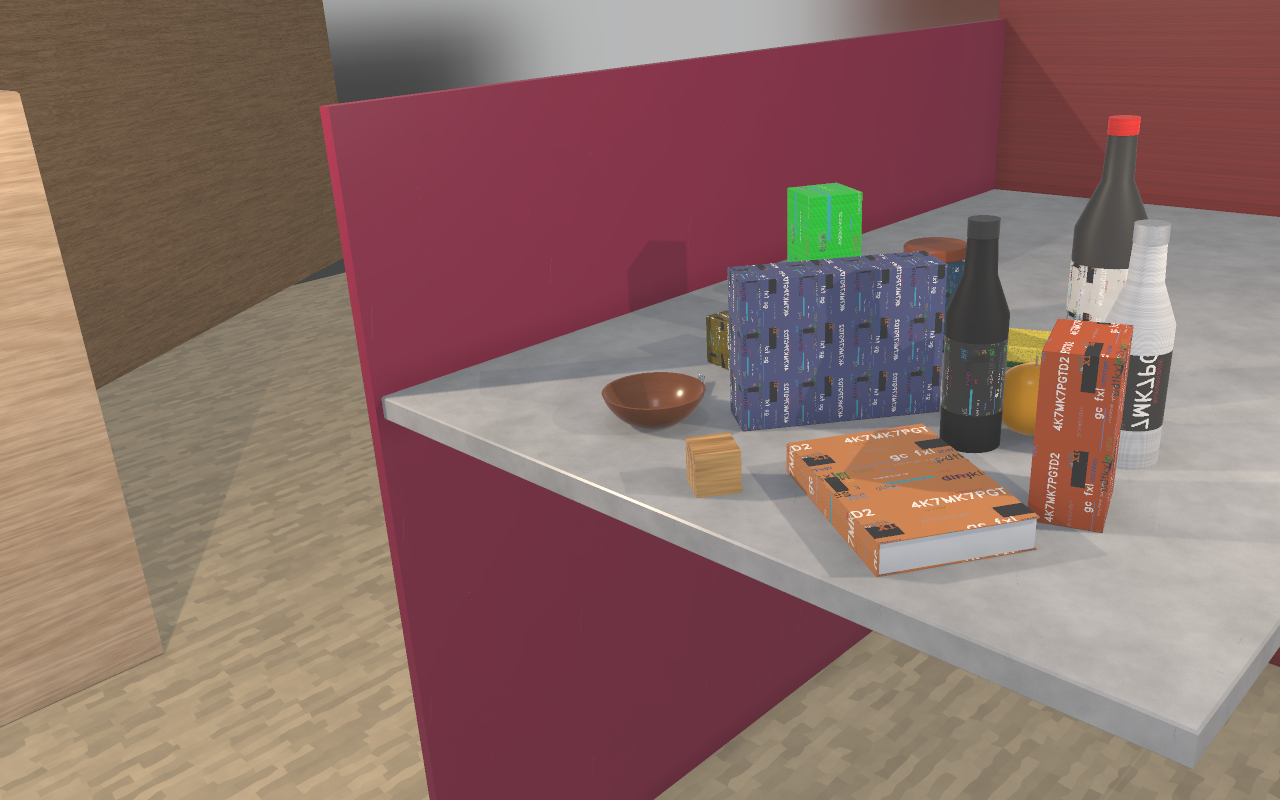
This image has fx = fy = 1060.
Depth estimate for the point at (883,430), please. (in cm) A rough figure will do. 105 centimetres
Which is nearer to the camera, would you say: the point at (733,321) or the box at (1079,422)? The box at (1079,422)
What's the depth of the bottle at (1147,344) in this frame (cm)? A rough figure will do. 96 centimetres
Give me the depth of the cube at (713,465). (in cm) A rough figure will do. 99 centimetres
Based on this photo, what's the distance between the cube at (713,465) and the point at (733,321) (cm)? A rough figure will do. 20 centimetres
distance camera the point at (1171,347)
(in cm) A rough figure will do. 97 centimetres
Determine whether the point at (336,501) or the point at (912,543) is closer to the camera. The point at (912,543)
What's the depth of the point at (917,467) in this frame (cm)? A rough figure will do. 97 centimetres
